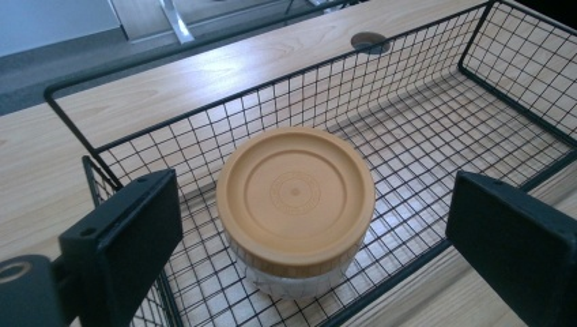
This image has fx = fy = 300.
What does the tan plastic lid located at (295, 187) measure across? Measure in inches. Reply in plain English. In reality, the tan plastic lid located at (295, 187) is 2.9 inches wide.
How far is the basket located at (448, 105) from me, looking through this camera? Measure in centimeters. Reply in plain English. The distance from the camera to the basket located at (448, 105) is 30.3 centimeters.
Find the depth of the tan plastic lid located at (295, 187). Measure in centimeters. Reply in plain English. From where the picture was taken, the tan plastic lid located at (295, 187) is about 15.3 centimeters away.
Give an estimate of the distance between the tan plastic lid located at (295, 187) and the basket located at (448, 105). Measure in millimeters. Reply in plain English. In the real scene, the tan plastic lid located at (295, 187) and the basket located at (448, 105) are separated by 231 millimeters, point to point.
